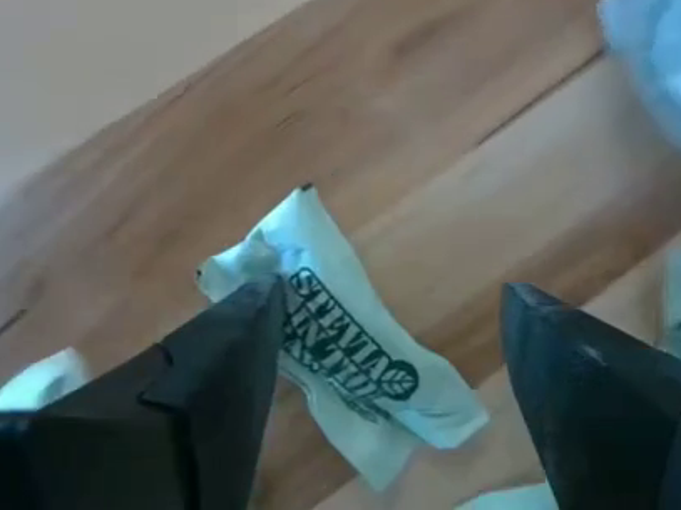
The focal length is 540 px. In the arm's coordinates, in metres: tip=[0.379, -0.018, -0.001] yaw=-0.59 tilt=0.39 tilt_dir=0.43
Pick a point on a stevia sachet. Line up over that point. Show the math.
Stevia sachet: pixel (345, 346)
Going straight down, the gripper lands at: (398, 308)
Gap right in the image ≈ -0.011 m
Gap up in the image ≈ -0.006 m
Image right, in the arm's axes = (cos(yaw), sin(yaw)) = (cos(-0.59), sin(-0.59)) = (0.831, -0.556)
Image up, in the arm's axes = (-sin(yaw), cos(yaw)) = (0.556, 0.831)
Move = gap right * image right + gap up * image up = -0.011 * (0.831, -0.556) + (-0.006) * (0.556, 0.831) = (-0.012, 0.001) m
New position = tip + move = (0.379, -0.018) + (-0.012, 0.001) = (0.367, -0.017) m
Distance to move = sqrt((-0.012)^2 + 0.001^2) = 0.012 m
Lined up before the move (within 0.02 m)? 0.012 < 0.02, so yes
